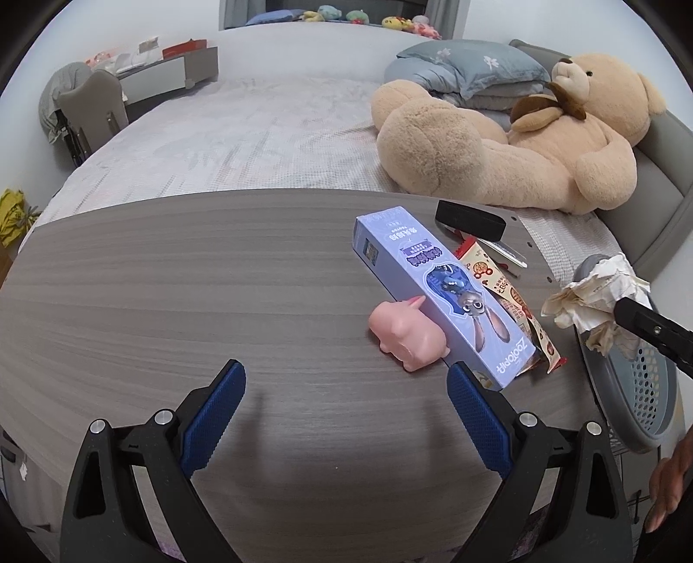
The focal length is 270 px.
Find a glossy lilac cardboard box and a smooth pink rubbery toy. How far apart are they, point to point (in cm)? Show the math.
Glossy lilac cardboard box: pixel (442, 295), depth ≈ 15.5 cm
Smooth pink rubbery toy: pixel (407, 334), depth ≈ 14.0 cm
Difference across the image ≈ 3.3 cm
Depth difference = 15.5 − 14.0 = 1.5 cm
Total distance = √(difference across the image² + depth difference²) = √(3.3² + 1.5²) = 3.6 cm
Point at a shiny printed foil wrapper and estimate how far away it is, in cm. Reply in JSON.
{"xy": [511, 299], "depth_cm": 16.4}
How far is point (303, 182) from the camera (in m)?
0.44
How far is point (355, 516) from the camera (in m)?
0.10
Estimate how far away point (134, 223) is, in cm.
21.3
